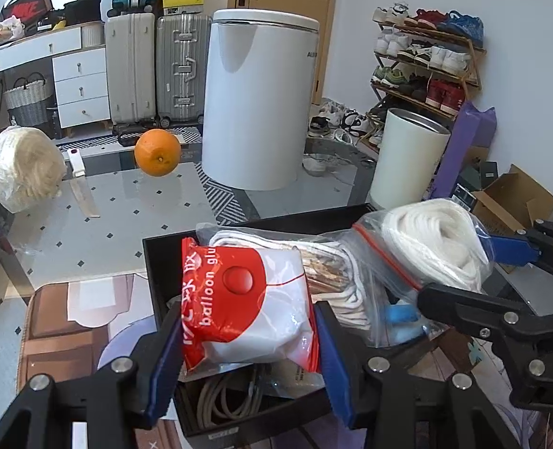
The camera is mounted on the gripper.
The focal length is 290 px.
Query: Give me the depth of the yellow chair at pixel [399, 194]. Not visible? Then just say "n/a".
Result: n/a
Query: Do you have the worktop in sight? (yes/no)
Result: yes
Query: Identify the one closer to the camera: the spot at pixel [40, 117] or the mat at pixel [63, 321]. Not visible? Then just say "n/a".
Result: the mat at pixel [63, 321]
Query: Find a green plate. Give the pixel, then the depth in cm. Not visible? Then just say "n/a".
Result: n/a
